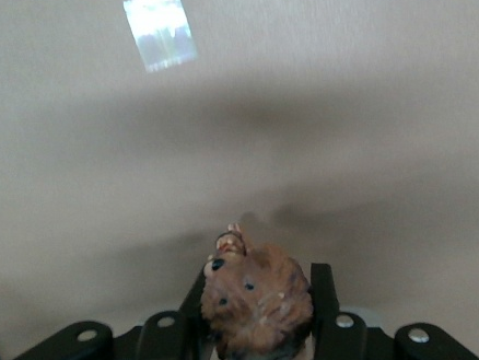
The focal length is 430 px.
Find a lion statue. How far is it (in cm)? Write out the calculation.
Pixel: (257, 304)
Endpoints: (201, 305), (313, 305)
Size in pixels = 313 - 201 = 112 px
Physical size ≈ 3.4 cm
Distance from the camera = focal length × physical size / size in pixels = 430 × 3.4 / 112 = 13.1 cm
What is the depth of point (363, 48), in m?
0.19
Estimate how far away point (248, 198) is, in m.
0.20
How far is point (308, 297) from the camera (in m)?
0.13
